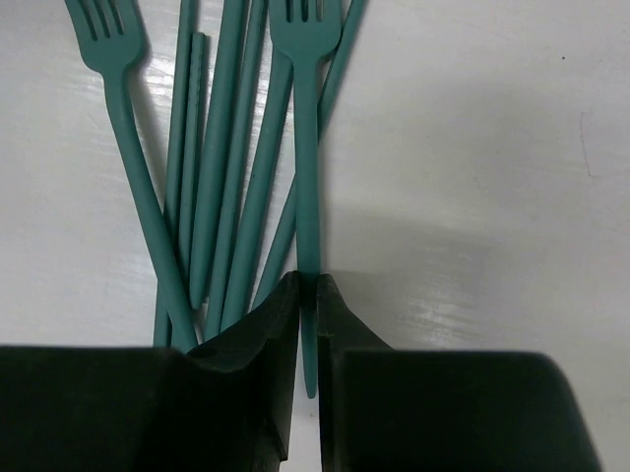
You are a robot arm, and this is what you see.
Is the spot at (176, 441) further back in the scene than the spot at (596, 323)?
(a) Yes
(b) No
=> b
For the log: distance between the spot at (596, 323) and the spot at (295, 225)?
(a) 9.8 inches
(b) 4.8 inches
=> b
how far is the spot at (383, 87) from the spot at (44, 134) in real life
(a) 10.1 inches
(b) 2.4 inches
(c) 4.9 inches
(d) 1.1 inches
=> c
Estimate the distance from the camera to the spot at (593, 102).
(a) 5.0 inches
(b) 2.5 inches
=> a
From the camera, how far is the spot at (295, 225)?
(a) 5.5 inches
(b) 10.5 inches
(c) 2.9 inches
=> a
